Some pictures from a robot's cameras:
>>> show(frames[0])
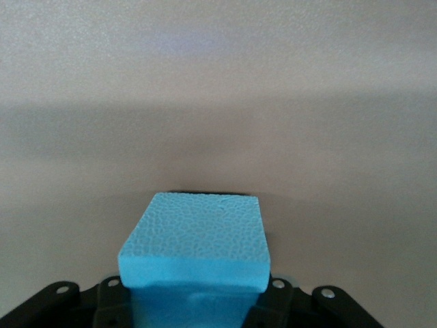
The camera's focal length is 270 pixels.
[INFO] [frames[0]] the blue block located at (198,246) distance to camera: 10.9 centimetres
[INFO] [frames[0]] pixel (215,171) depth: 15.5 centimetres
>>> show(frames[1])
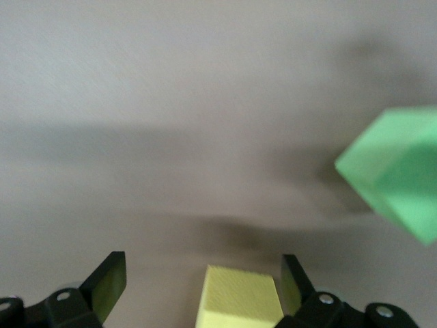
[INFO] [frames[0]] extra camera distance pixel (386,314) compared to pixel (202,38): 6.2 centimetres
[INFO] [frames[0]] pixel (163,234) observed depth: 11.6 centimetres
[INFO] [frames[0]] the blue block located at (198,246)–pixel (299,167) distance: 7.7 centimetres
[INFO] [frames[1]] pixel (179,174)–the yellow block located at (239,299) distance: 10.6 centimetres
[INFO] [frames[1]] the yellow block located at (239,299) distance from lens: 19.1 centimetres
